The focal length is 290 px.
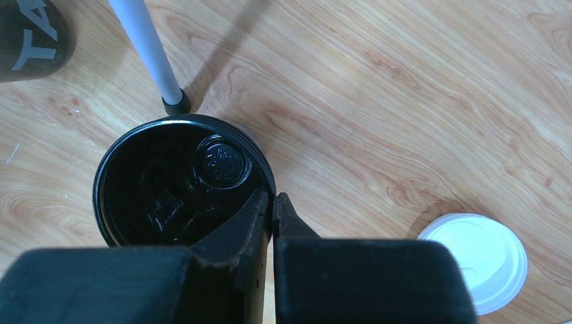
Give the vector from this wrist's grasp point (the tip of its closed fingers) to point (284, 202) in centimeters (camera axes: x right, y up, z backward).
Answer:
(0.6, 0.1, 2.8)

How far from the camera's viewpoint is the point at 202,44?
0.227m

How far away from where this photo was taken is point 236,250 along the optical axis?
7.4 cm

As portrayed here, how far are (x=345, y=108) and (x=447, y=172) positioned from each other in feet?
0.362

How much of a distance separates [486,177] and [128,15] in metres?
0.294

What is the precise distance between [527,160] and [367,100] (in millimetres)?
156

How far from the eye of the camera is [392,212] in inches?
10.42

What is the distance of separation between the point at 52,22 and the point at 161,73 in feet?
0.330

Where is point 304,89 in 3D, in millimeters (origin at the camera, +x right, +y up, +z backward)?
(18, 58, -237)

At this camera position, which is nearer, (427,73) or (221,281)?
(221,281)

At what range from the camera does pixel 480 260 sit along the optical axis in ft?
0.852

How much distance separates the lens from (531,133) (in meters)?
0.250

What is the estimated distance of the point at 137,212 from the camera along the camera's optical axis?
0.516ft

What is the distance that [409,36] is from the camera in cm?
22.9

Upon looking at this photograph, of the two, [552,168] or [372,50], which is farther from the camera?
[552,168]

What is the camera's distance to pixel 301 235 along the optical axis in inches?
3.40

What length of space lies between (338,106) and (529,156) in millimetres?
178

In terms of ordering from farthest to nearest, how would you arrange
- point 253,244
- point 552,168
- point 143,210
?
point 552,168 → point 143,210 → point 253,244

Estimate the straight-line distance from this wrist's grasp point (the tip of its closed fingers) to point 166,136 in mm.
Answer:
70

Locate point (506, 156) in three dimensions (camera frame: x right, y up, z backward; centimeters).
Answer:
(19.9, 0.3, -25.4)

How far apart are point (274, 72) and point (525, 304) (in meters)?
0.339

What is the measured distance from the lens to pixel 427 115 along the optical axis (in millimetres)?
244

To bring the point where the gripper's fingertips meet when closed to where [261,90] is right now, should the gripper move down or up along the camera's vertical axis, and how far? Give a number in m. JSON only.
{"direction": "up", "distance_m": 0.075}

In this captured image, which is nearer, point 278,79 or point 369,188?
point 278,79

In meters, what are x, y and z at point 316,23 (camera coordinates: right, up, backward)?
(0.026, 0.107, -0.225)

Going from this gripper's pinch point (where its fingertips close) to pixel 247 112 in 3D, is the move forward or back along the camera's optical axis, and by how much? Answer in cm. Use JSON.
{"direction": "forward", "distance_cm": 9.1}

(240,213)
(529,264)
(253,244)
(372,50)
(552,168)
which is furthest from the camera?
(529,264)
